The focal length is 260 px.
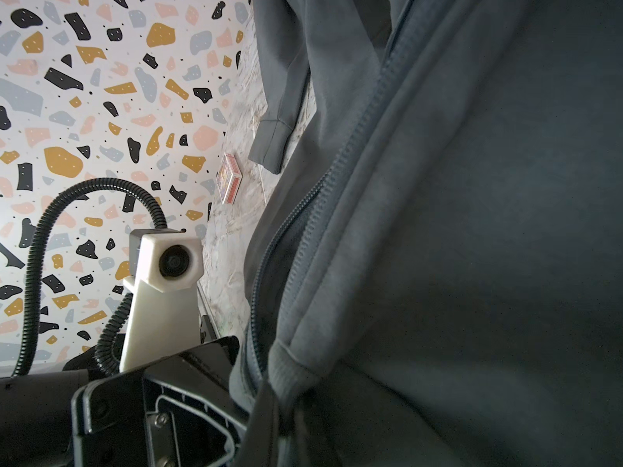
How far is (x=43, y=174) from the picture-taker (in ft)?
1.57

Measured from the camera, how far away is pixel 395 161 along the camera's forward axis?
68 millimetres

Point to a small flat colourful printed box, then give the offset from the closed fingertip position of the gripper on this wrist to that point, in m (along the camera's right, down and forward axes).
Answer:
[229, 180], offset (-0.133, -0.136, 0.346)

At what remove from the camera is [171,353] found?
0.537ft

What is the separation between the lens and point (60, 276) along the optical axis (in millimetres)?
533

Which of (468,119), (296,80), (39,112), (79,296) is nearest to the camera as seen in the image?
(468,119)

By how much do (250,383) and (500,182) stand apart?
102mm

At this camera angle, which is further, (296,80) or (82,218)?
(82,218)

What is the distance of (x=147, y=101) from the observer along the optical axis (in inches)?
21.19

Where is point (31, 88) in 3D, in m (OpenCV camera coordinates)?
(-0.530, -0.259, 0.443)

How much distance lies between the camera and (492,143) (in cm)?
7.2

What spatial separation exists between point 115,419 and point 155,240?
3.40 inches

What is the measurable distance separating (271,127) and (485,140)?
28.8 centimetres

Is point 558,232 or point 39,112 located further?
point 39,112

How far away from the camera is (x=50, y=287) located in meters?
0.53

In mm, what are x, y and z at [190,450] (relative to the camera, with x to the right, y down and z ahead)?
(-63, 105, 130)

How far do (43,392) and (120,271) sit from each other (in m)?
0.52

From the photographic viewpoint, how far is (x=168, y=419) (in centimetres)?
13.0
